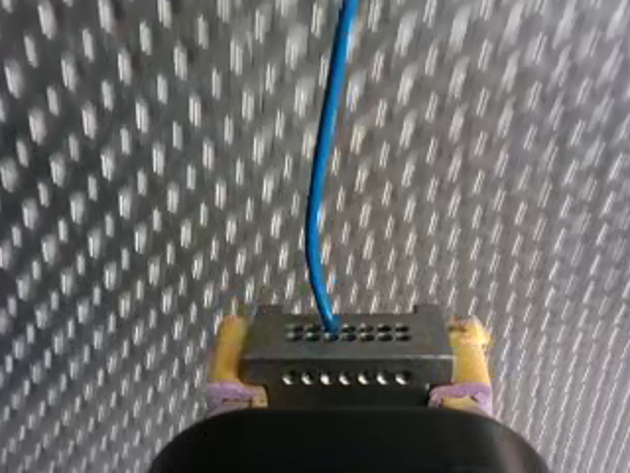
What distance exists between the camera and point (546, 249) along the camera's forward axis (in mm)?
269

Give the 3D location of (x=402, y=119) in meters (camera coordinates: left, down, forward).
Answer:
(-0.034, -0.045, 0.228)

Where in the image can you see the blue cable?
(319, 186)

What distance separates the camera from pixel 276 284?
0.276 m

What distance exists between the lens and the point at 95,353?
29.8cm

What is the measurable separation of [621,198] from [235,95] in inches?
6.66

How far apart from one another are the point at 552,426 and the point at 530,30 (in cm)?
24.7

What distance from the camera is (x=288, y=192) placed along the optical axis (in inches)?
9.67

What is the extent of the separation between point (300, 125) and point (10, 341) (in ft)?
0.589

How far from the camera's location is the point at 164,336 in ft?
0.960

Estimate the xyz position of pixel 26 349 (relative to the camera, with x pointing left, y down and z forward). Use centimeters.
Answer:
(14.0, 5.5, 29.5)

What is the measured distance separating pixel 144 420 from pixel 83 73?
0.198 meters

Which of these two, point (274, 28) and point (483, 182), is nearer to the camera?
point (274, 28)

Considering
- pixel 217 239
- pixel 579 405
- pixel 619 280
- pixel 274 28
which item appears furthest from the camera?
pixel 579 405

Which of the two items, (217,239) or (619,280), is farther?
(619,280)

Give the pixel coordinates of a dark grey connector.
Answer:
(347, 347)

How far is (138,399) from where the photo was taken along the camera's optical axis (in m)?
0.320

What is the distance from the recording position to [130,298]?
27.7cm

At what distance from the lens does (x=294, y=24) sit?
20.6 cm
